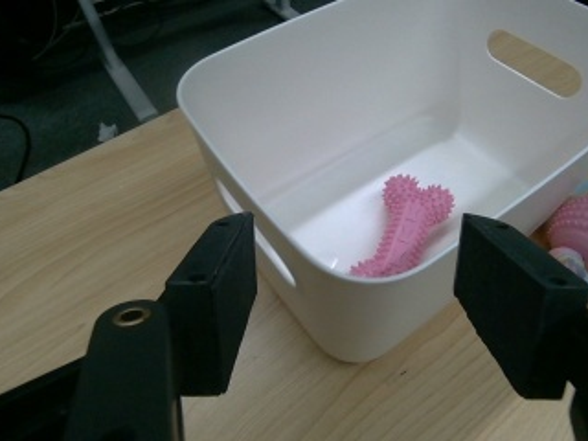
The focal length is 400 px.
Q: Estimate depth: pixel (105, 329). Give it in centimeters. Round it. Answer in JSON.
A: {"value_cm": 7}
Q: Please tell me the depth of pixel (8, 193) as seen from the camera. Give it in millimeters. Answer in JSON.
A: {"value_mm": 387}
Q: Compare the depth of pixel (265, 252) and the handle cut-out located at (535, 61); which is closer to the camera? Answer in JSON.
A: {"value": "pixel (265, 252)"}
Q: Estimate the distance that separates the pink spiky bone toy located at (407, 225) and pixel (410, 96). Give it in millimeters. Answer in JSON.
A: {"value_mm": 146}
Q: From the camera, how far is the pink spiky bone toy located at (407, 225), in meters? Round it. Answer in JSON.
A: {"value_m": 0.30}
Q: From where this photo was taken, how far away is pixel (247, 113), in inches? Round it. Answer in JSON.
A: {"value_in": 11}
